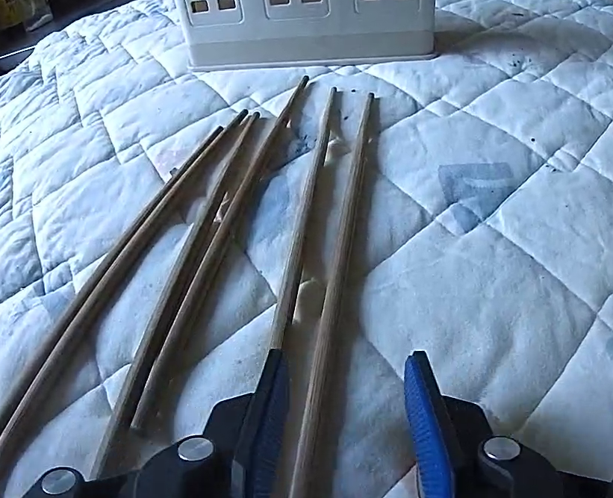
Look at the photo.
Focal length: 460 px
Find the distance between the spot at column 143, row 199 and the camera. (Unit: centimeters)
22.9 cm
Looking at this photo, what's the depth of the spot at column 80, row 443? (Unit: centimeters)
14.0 cm
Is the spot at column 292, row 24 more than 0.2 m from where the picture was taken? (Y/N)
Y
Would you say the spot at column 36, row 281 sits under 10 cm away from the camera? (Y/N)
N
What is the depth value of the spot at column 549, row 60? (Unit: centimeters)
28.7 cm
